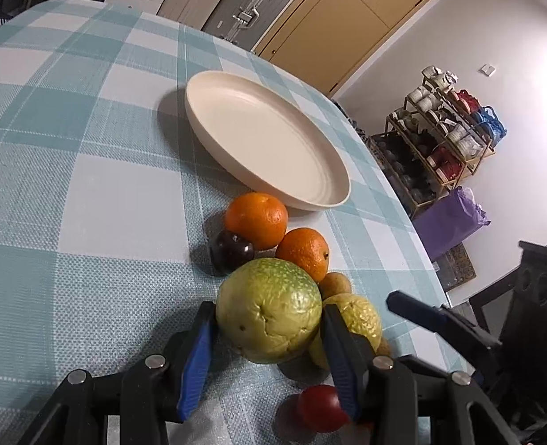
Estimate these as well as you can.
Prompt: When you look at this photo, can you tell me which of the two, the spot at pixel (435, 206) or the large green-yellow fruit near (272, 294), is positioned farther away from the camera that took it?
1. the large green-yellow fruit near (272, 294)
2. the spot at pixel (435, 206)
Response: 2.

Prompt: When you look at this photo, can you tell me which of the two, the spot at pixel (298, 371) or the spot at pixel (487, 137), is positioned farther away from the camera that took it?
1. the spot at pixel (487, 137)
2. the spot at pixel (298, 371)
Response: 1.

Prompt: When you look at this photo, can you tell me which of the two, the spot at pixel (235, 291) or the spot at pixel (136, 139), is positioned farther away from the camera that took it?
1. the spot at pixel (136, 139)
2. the spot at pixel (235, 291)
Response: 1.

Prompt: When you look at this photo, can you tell me which of the two, the spot at pixel (295, 194) or the spot at pixel (435, 260), is positioned farther away from the camera that took it?
1. the spot at pixel (295, 194)
2. the spot at pixel (435, 260)
Response: 2.

Prompt: How far is the large green-yellow fruit near (272, 294) away from the spot at pixel (235, 291)?
Response: 1.6 cm

